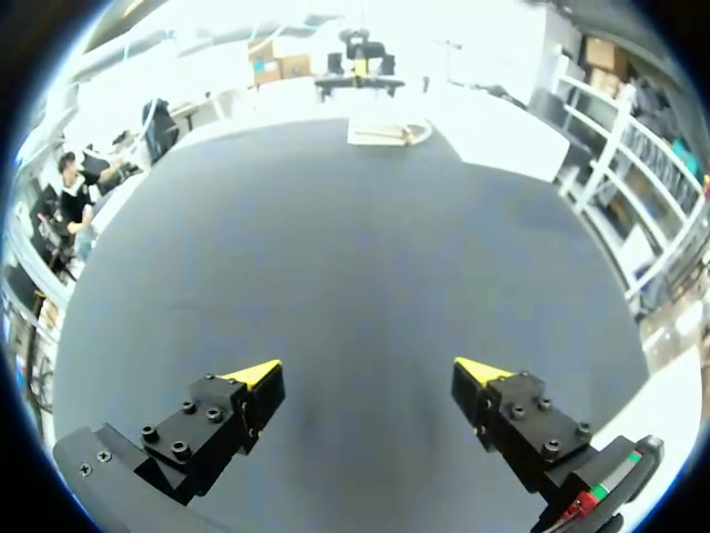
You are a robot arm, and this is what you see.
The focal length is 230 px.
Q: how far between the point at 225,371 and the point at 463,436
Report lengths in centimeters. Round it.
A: 24
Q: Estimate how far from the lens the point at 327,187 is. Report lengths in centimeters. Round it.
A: 37
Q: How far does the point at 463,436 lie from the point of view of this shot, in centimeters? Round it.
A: 17
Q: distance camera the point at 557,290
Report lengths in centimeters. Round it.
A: 27
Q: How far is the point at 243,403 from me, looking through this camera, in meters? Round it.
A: 0.07
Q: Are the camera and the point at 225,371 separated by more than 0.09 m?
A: Yep
